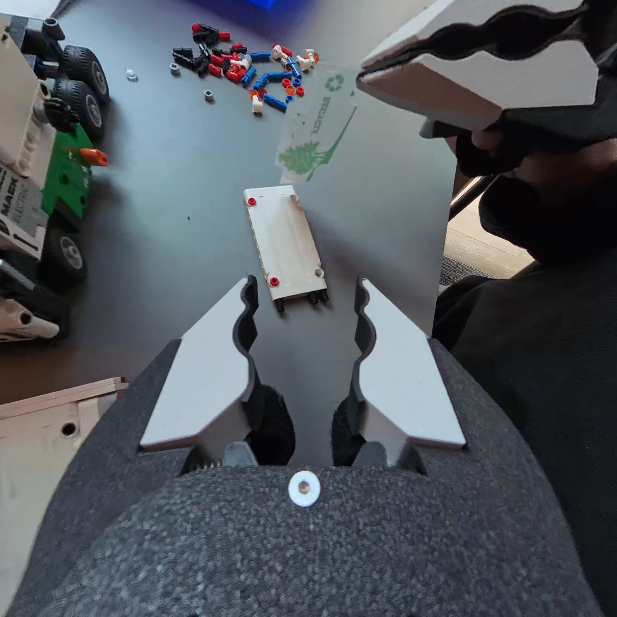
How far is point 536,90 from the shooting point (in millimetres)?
112

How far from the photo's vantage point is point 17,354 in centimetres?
13.7

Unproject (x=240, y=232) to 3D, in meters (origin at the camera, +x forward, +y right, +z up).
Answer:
(0.187, -0.049, 0.055)

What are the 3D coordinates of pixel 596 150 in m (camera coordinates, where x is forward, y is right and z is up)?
(0.157, 0.175, 0.096)

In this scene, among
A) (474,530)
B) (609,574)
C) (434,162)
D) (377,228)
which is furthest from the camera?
(434,162)

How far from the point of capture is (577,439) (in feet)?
0.431

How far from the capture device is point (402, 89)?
0.381 ft

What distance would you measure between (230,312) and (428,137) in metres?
0.156

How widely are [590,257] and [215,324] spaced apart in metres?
0.291

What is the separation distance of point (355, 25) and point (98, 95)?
0.295 meters

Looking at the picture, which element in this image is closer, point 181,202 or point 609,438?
point 609,438

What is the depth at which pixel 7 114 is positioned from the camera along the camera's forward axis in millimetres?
107

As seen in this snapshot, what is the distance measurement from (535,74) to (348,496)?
173 millimetres

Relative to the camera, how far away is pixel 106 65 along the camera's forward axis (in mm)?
209

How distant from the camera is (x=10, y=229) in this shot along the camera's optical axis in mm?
104

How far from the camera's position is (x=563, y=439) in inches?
5.34

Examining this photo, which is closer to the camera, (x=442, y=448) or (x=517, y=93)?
(x=442, y=448)

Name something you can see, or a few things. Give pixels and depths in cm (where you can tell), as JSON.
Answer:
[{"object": "table", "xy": [150, 233], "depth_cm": 17.3}, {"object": "clear sticker", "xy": [310, 133]}]
